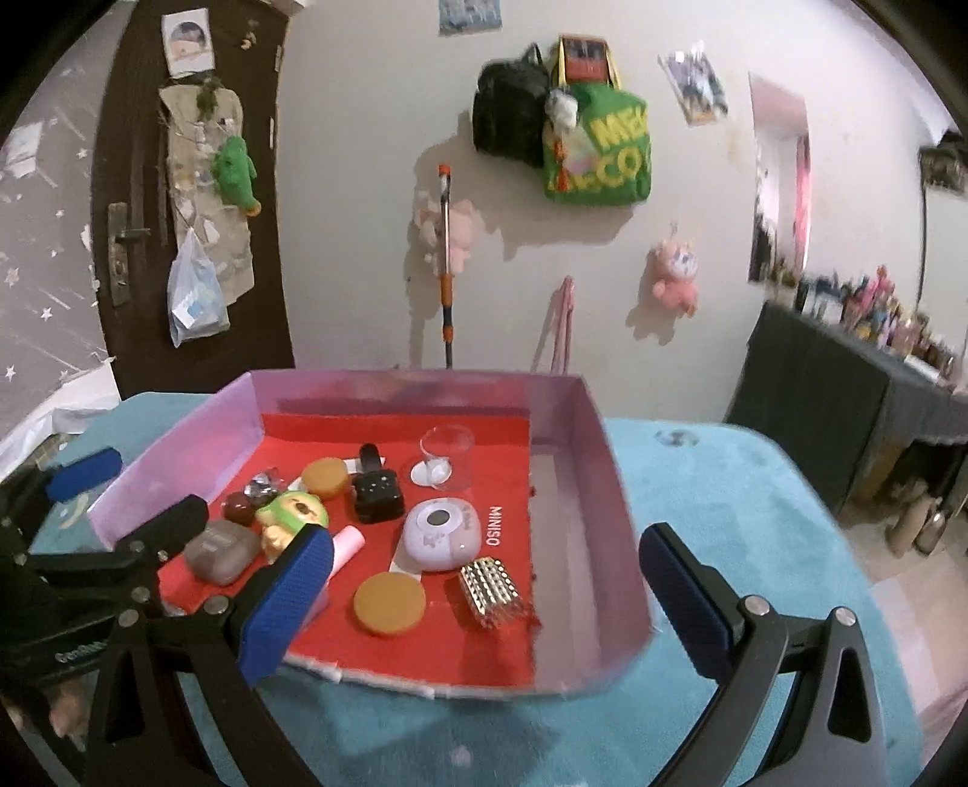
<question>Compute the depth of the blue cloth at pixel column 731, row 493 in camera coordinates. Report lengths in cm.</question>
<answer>25.6 cm.</answer>
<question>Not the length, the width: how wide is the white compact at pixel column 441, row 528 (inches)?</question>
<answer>1.8 in.</answer>
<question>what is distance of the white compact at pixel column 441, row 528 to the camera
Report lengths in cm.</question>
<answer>20.1 cm.</answer>
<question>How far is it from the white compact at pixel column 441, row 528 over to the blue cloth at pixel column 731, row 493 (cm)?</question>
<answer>23.6 cm.</answer>
